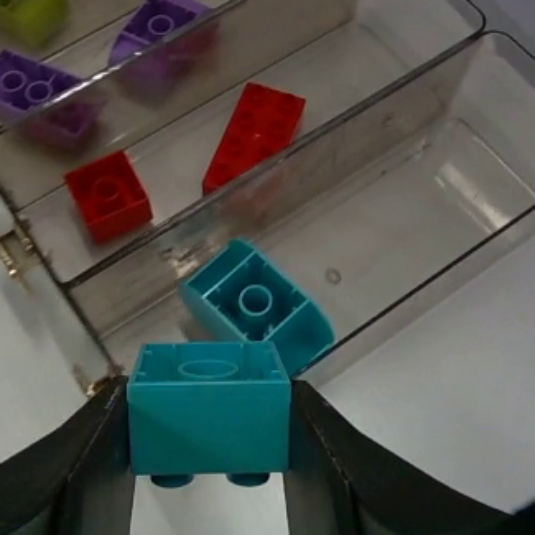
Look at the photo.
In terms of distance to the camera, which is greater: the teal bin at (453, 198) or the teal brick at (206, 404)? The teal bin.
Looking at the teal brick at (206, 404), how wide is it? About 31 mm.
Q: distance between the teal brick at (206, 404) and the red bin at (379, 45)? About 299 mm.
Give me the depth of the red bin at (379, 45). About 357 mm.
